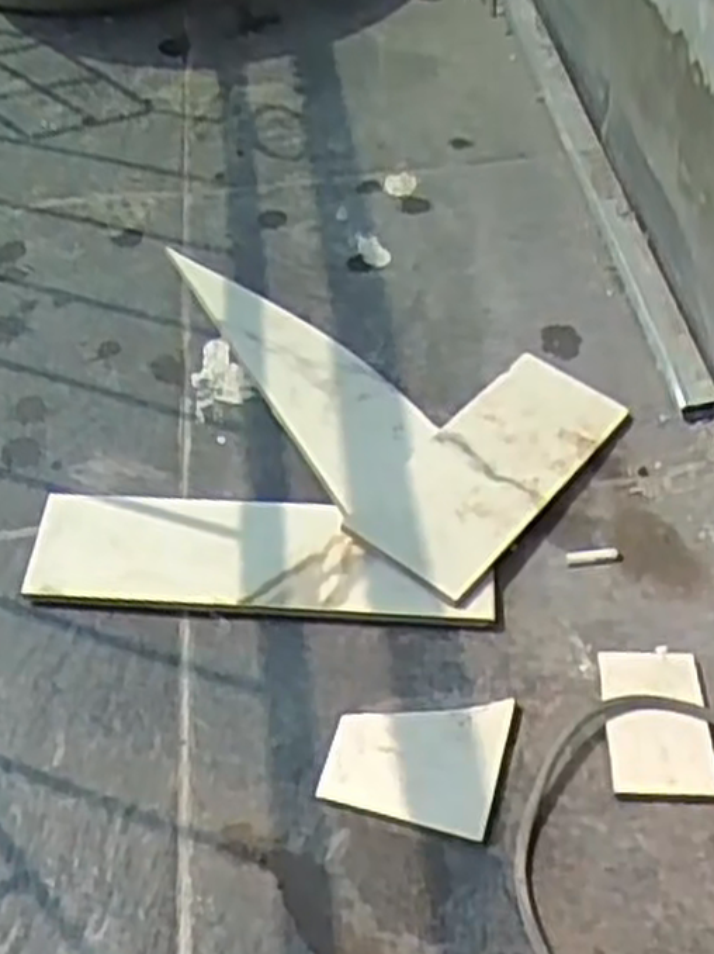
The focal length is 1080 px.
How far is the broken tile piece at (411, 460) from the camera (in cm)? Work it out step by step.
Edges: (167, 249), (545, 507)
True span ≈ 34.6 cm
Span in the image = sqrt((545 - 167)^2 + (507 - 249)^2) = 458 px
Depth = focal length * true span / span in the image = 1080 * 34.6 / 458 = 81.6 cm
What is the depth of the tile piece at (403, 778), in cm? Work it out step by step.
Edges: (322, 768), (502, 766)
True span ≈ 10.3 cm
Span in the image = sqrt((502 - 322)^2 + (768 - 766)^2) = 180 px
Depth = focal length * true span / span in the image = 1080 * 10.3 / 180 = 61.8 cm
